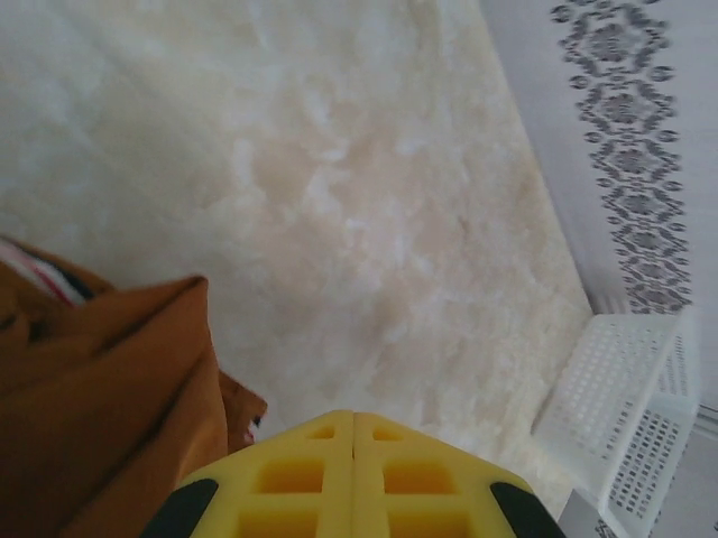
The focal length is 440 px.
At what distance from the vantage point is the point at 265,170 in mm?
236

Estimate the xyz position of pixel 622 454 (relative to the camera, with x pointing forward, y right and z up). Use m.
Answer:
(0.453, 0.281, -0.189)

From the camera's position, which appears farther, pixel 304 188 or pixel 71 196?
pixel 304 188

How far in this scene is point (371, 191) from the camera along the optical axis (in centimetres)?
28.9

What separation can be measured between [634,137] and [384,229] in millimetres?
239

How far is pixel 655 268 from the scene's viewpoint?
19.44 inches

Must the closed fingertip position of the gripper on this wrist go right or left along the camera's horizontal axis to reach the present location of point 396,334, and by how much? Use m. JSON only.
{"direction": "right", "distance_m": 0.033}

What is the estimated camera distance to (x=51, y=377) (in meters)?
0.170

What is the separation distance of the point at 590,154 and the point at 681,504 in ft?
2.083

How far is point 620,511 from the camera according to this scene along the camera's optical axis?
0.680 metres

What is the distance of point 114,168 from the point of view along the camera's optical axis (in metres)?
0.190

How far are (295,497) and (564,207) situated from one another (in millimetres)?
483

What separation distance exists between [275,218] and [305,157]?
0.128ft

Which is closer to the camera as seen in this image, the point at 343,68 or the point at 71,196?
the point at 71,196

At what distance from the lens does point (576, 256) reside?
52.3 centimetres

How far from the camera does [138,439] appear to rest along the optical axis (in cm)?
19.1

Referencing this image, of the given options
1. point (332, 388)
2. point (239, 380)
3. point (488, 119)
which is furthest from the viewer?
point (488, 119)

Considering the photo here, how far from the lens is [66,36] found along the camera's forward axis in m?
0.169

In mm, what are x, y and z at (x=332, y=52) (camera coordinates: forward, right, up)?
(247, -11, 124)

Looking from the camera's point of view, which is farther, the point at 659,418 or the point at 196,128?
the point at 659,418

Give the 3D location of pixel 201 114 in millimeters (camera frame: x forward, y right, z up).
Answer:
(208, -71, 75)

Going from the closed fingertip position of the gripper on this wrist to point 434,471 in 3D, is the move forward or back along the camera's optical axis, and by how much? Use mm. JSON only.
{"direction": "back", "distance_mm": 22}

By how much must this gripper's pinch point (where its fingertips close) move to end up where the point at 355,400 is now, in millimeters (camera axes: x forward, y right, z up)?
(229, 2, -59)

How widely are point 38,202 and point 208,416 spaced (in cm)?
11.6

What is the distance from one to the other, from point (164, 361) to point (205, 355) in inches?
0.86

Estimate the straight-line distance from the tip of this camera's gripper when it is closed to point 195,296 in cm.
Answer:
13.8

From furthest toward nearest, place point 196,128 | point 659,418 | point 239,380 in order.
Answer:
1. point 659,418
2. point 239,380
3. point 196,128
